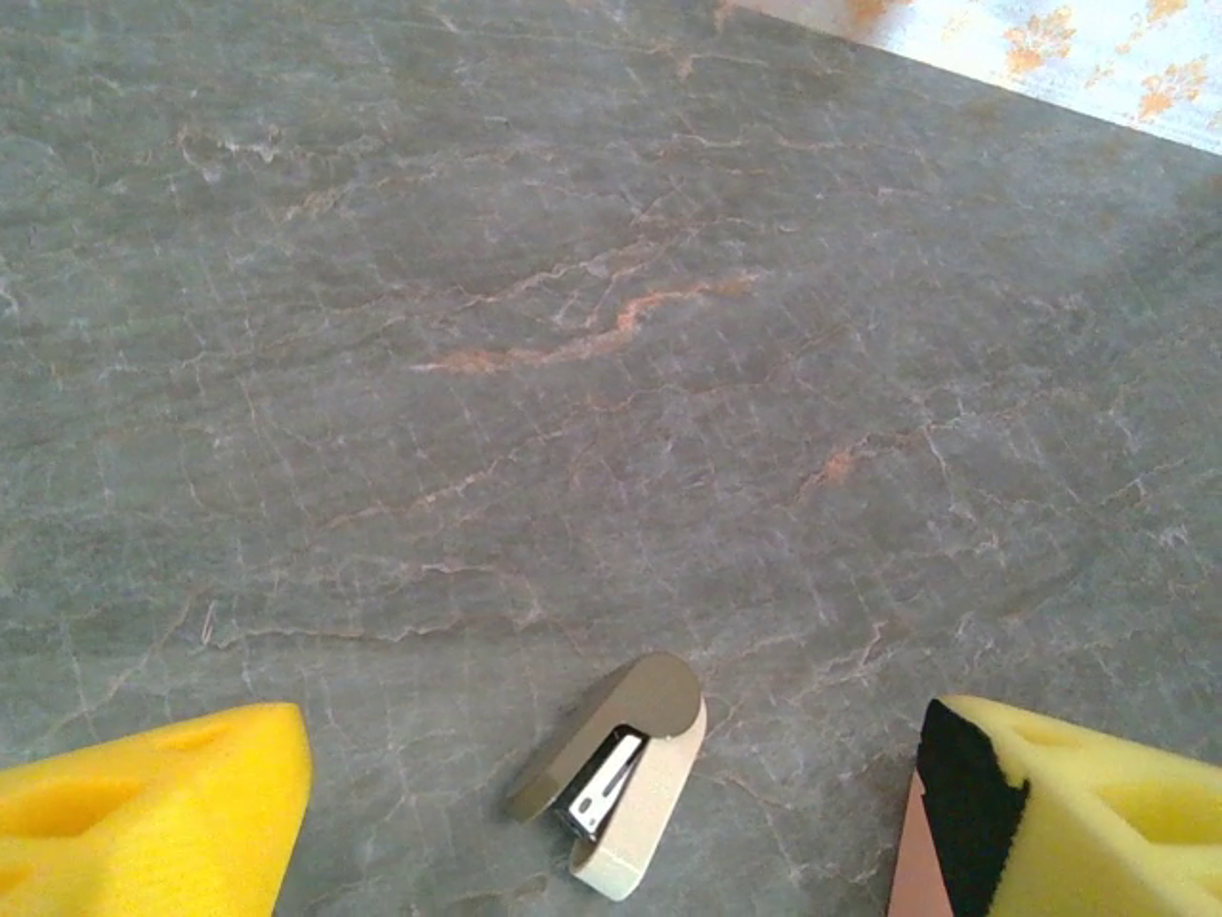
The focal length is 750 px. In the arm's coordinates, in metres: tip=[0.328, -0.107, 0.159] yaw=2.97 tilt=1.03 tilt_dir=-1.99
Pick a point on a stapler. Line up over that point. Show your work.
Stapler: at (615, 774)
Going straight down, the gripper lands at: (422, 827)
Error right in the image ≈ 0.050 m
Error up in the image ≈ 0.014 m
Image right, in the arm's axes = (cos(yaw), sin(yaw)) = (cos(2.97), sin(2.97)) = (-0.985, 0.171)
Image up, in the arm's axes = (-sin(yaw), cos(yaw)) = (-0.171, -0.985)
Move = error right * image right + error up * image up = 0.050 * (-0.985, 0.171) + 0.014 * (-0.171, -0.985) = (-0.052, -0.005) m
New position = tip + move = (0.328, -0.107) + (-0.052, -0.005) = (0.276, -0.112) m
Distance to move = sqrt((-0.052)^2 + (-0.005)^2) = 0.052 m
Lined up already (within 0.02 m)? 0.052 >= 0.02, so no
